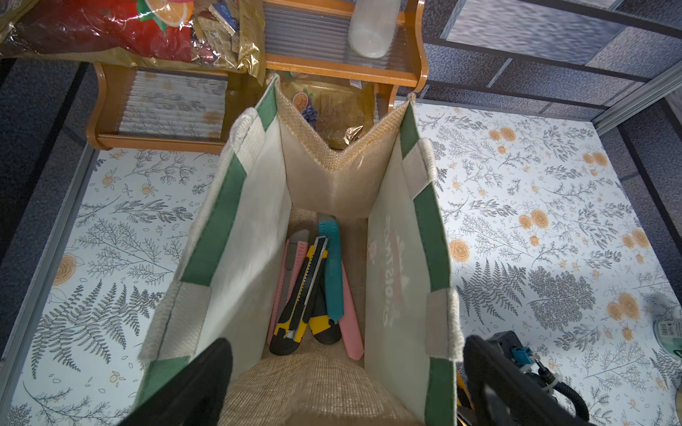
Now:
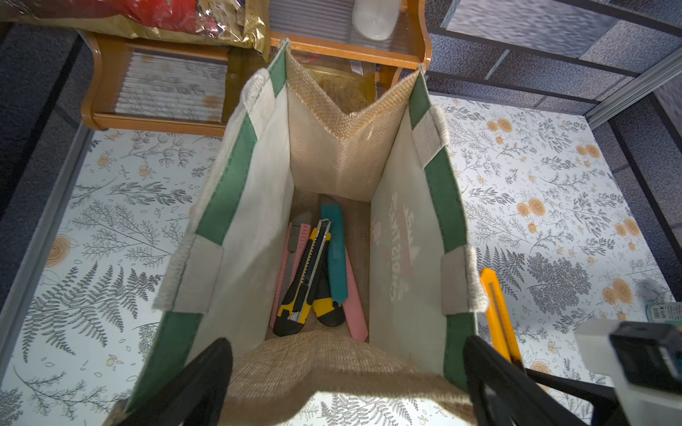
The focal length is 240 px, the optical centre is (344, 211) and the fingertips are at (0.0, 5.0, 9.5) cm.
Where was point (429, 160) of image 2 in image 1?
[418, 193]
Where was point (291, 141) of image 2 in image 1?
[286, 164]
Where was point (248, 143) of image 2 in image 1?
[237, 181]
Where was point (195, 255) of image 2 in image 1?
[181, 301]
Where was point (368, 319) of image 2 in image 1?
[364, 337]
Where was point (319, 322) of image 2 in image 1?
[316, 340]
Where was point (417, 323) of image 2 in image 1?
[406, 355]
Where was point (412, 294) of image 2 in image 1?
[401, 323]
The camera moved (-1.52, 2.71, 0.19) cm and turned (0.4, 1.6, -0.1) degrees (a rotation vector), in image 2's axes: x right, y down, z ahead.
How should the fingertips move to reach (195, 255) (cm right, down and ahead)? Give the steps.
Same point in image 1: (181, 301)
Lens distortion: small
With the camera's turn undone = (181, 301) rotated by (-0.4, -1.6, 0.1) degrees = (170, 304)
Disparity in y = 304 − 255 = 49 px
Pixels from centre = 304 − 211 = 93 px
Depth = (focal length × move down − pixels from centre × move ahead) ÷ disparity = (240 × 2.71 − 93 × 0.19) ÷ 49 = (650.4 − 17.67) ÷ 49 = 632.73 ÷ 49 = 12.9 cm
Right of the camera ≈ -8.0 cm
Down from the camera ≈ 2.2 cm
From the fingertips = (right, down, depth) − fingertips = (-8.0, 2.2, 12.9) − (0.0, 5.0, 9.5) = (-8.0, -2.8, 3.4) cm
Between the fingers? no
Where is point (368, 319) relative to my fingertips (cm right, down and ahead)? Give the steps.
Same point in image 1: (364, 337)
Lens distortion: small, but non-square pixels can throw off triangulation
Estimated depth ≈ 34.5 cm
Right of the camera ≈ 3.5 cm
Down from the camera ≈ 14.6 cm
From the fingertips = (right, down, depth) − fingertips = (3.5, 14.6, 34.5) − (0.0, 5.0, 9.5) = (3.5, 9.6, 25.0) cm
Between the fingers? no
